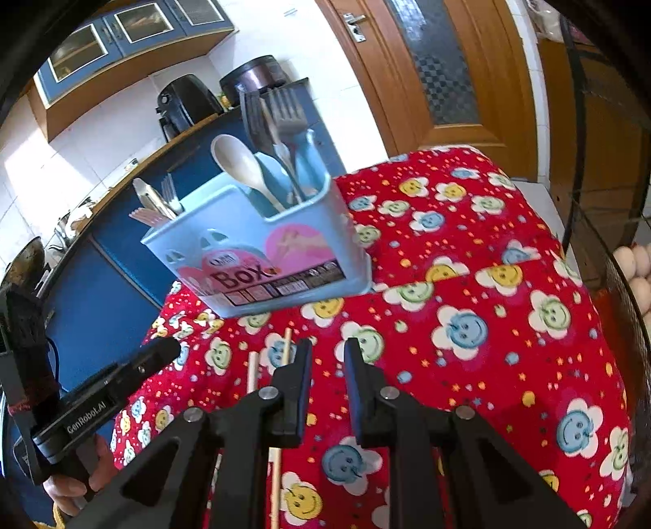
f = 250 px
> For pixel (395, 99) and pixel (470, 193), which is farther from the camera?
Looks like pixel (395, 99).
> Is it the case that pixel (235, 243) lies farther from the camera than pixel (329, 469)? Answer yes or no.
yes
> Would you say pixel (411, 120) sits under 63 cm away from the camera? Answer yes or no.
no
